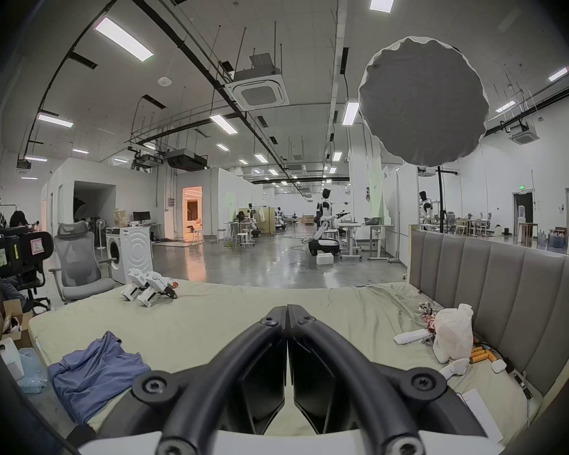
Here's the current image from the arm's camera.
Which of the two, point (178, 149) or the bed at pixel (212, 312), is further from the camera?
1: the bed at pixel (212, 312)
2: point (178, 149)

2

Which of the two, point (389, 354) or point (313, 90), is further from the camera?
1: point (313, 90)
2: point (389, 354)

1

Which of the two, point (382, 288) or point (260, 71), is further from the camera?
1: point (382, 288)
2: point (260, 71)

2

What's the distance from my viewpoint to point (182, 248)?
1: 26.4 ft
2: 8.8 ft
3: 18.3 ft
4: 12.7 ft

3

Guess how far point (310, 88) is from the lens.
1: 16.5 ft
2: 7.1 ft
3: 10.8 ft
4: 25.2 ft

1

